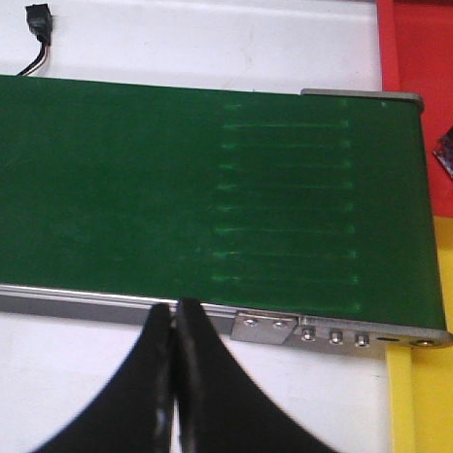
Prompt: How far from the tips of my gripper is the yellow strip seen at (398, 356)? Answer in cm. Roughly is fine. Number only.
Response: 22

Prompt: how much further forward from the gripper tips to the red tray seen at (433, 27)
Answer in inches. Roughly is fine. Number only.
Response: 14

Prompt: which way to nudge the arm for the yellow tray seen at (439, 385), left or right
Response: right

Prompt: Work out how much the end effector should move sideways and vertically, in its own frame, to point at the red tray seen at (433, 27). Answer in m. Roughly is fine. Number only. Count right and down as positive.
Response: (+0.22, -0.07)

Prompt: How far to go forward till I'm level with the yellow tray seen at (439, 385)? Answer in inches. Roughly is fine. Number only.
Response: 6

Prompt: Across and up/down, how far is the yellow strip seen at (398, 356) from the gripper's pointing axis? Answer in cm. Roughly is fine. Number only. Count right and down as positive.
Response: (+13, +11)

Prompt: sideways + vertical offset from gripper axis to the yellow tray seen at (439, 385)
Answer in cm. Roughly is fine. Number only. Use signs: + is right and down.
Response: (+16, +14)

